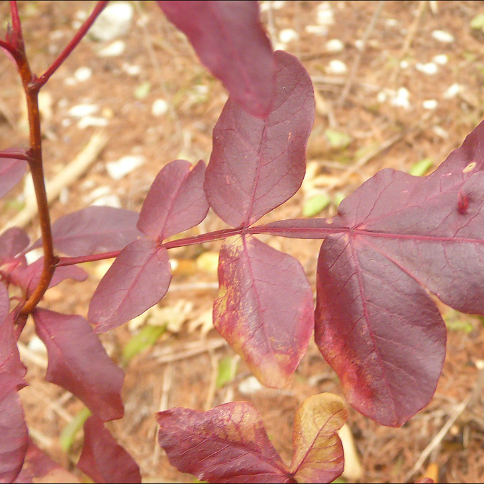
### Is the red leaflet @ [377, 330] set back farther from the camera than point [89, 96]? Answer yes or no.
No

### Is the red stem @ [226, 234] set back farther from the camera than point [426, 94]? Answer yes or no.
No

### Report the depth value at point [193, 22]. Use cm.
Approximately 8.1cm.

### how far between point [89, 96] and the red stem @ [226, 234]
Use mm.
Roughly 385mm.

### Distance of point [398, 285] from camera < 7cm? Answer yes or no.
No

